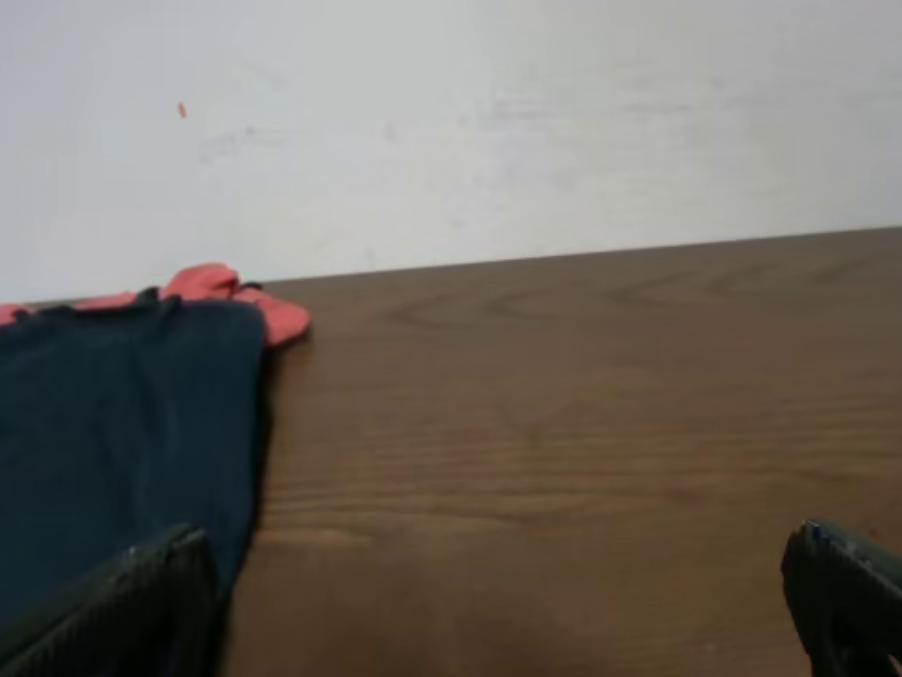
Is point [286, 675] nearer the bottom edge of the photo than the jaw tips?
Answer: yes
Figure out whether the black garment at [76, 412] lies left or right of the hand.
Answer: left
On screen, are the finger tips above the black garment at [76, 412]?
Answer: no
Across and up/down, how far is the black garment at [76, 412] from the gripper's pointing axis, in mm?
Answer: left: 263 millimeters / down: 133 millimeters
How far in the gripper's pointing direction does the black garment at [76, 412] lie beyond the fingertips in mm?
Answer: 245 millimeters
